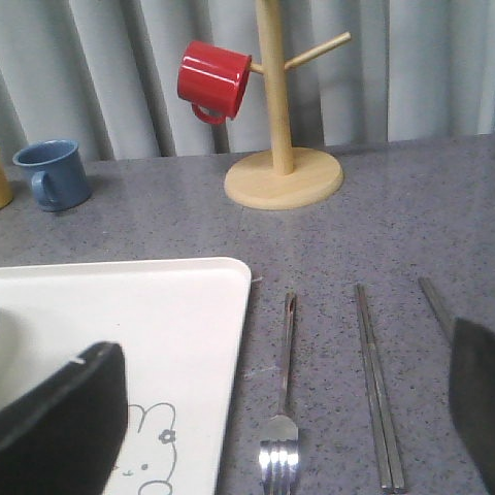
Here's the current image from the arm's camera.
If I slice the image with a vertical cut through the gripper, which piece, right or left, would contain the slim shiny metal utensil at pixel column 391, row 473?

Right

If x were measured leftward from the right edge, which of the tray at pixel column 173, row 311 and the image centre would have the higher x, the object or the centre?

The object

